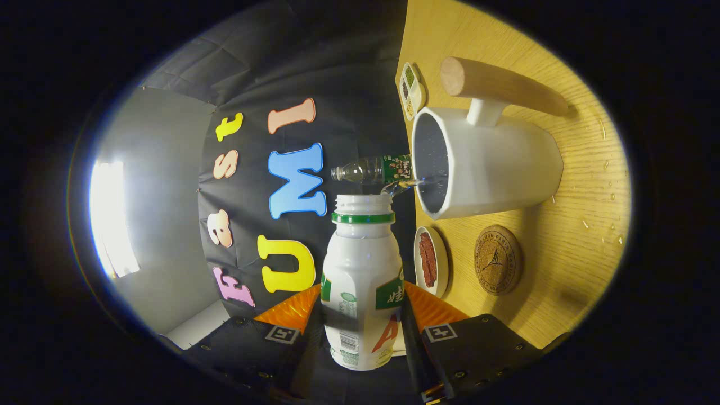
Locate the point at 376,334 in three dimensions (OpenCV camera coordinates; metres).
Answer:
(0.007, 0.095, 0.095)

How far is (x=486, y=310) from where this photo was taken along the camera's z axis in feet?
0.536

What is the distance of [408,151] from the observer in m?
0.732

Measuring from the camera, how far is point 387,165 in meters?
0.341

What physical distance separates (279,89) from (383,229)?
3.871 feet

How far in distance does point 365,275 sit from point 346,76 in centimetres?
108.8

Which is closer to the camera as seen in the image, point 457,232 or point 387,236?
point 387,236

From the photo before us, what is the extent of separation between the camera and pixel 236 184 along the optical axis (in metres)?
0.801

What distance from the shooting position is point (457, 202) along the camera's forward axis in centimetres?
9.2

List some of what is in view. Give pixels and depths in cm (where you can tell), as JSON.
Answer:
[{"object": "cup", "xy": [484, 169], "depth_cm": 8.0}, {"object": "tabletop", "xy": [563, 270]}, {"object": "dish", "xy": [432, 260]}, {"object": "bottle", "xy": [363, 281], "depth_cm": 9.3}]

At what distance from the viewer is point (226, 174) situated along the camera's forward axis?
0.809m

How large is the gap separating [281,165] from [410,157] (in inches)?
25.77

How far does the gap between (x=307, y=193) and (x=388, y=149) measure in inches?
16.08

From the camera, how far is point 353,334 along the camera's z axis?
9.3 cm

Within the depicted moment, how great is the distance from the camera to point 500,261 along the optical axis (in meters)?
0.155

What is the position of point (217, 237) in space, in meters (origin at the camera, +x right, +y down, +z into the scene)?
(-0.862, 0.187, 0.809)

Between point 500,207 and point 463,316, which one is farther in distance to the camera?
point 500,207
